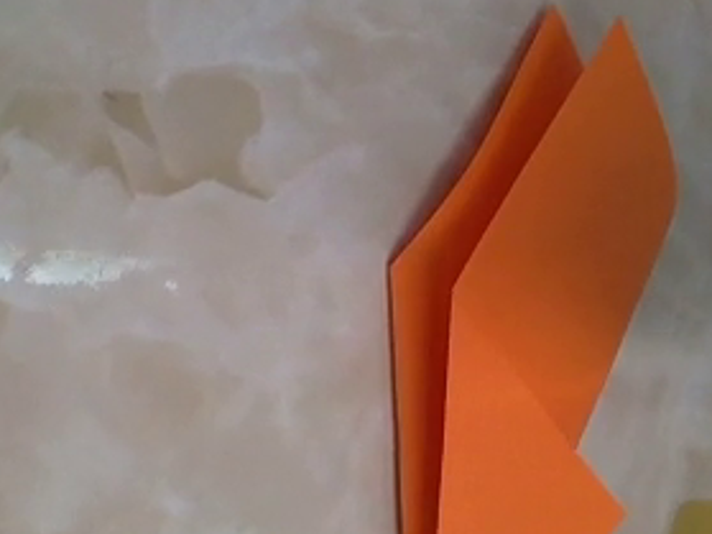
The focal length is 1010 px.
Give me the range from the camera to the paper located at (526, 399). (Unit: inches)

11.0

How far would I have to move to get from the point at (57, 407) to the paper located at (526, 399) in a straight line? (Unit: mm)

137

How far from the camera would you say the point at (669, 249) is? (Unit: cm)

34.7

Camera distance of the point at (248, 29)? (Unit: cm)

21.5

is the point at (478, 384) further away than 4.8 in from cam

Yes

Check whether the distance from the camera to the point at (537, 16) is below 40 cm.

Yes

